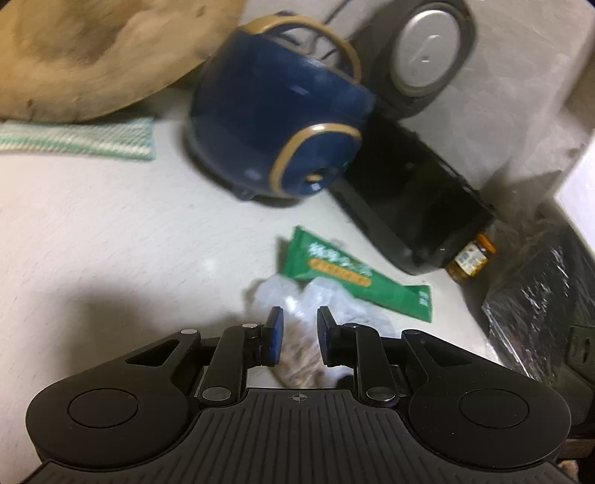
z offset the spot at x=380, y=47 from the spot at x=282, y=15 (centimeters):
14.6
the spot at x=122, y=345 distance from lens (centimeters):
14.5
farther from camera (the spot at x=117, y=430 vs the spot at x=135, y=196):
spot at x=135, y=196
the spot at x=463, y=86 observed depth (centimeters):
51.4
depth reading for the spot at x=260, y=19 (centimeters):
21.5
